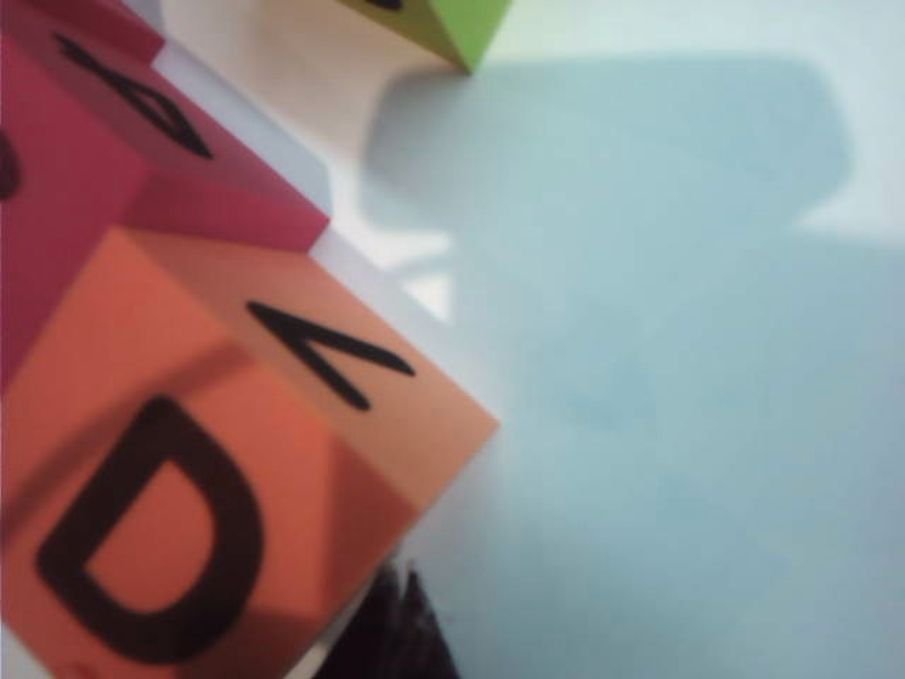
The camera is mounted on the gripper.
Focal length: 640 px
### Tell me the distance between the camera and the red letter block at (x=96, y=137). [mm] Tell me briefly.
Approximately 79 millimetres.

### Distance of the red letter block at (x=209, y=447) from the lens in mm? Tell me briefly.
It's roughly 76 millimetres from the lens.

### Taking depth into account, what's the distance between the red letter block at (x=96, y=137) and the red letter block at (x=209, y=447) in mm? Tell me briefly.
Roughly 40 millimetres in a straight line.

